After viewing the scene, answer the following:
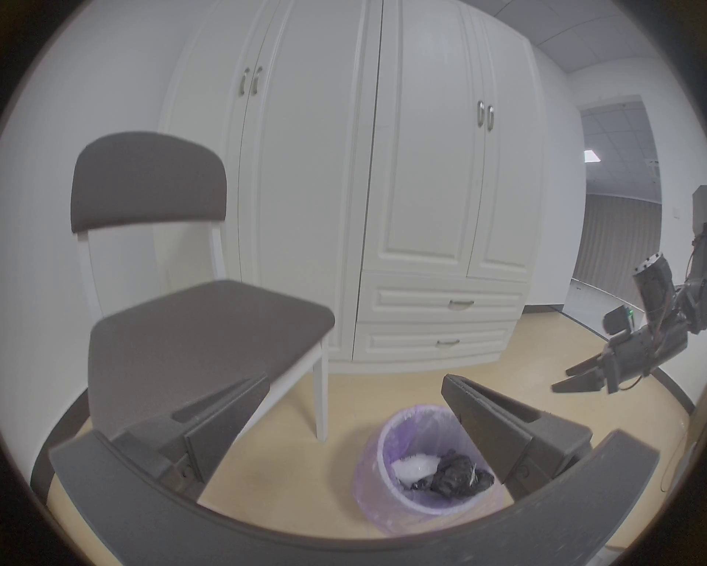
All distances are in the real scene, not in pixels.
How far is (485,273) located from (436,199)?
0.348 meters

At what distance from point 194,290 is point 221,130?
1.640 feet

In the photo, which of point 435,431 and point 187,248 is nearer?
point 435,431

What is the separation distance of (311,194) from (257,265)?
0.278m

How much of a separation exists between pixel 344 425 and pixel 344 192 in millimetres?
725

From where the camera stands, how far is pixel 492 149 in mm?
496

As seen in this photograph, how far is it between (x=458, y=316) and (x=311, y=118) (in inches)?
33.44

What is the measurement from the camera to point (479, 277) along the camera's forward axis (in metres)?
0.649

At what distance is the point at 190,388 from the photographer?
140 millimetres

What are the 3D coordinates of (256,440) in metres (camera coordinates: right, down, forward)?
(-0.290, 0.467, 0.428)

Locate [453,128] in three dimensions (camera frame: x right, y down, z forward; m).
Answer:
(0.328, -0.507, 0.472)

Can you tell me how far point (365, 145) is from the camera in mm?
483

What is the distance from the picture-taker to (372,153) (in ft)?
1.616

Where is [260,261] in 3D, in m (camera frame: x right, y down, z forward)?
(-0.298, -0.070, 0.573)

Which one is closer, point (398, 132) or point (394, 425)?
point (394, 425)

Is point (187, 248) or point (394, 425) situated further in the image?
point (187, 248)

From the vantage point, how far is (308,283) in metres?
0.609

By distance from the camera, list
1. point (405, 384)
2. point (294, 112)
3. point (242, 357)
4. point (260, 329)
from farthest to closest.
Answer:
point (405, 384) > point (294, 112) > point (260, 329) > point (242, 357)

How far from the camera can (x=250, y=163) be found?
0.470 m

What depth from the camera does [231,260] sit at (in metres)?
0.562

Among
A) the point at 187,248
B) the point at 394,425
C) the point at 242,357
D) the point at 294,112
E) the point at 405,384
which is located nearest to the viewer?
the point at 242,357

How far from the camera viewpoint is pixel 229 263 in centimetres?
56.4

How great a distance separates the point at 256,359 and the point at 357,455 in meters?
0.483
